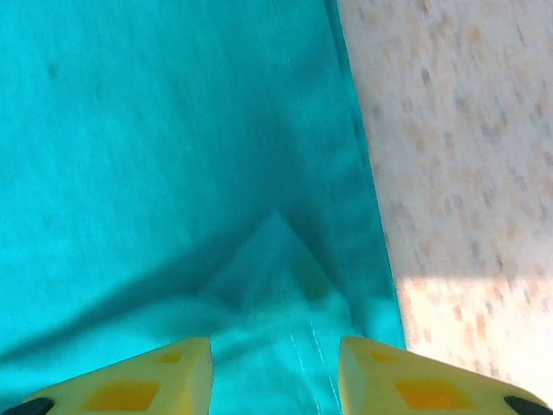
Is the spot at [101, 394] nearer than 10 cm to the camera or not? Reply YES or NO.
YES.
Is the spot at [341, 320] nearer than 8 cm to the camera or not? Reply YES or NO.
NO.
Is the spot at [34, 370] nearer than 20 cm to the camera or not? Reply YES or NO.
YES.
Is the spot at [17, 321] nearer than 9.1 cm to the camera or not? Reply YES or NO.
NO.
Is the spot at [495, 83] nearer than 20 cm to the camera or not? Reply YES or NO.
YES.
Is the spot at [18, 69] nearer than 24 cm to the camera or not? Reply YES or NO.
YES.
